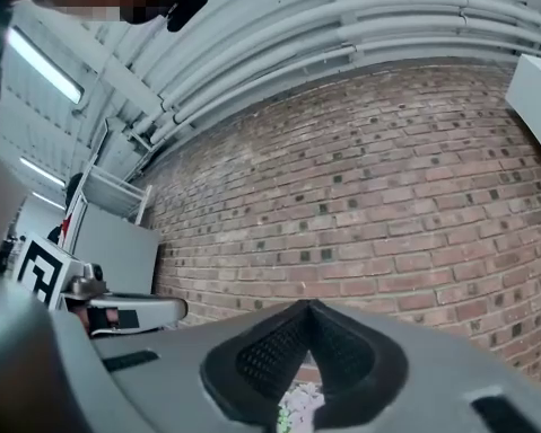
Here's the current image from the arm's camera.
From the camera, the spot at (275, 91) is more distant than the spot at (381, 178) by 66.4 cm.
The camera sees the spot at (410, 195) at a depth of 45.3 cm.
The camera is separated from the spot at (443, 85) by 47.2 cm.
The camera sees the spot at (425, 99) at a depth of 51.4 cm.
In the depth comparison of the spot at (464, 217) and the spot at (374, 335), the closer one is the spot at (374, 335).
Measured point to point, the spot at (464, 217) and the spot at (410, 195) are 20.1 cm apart.
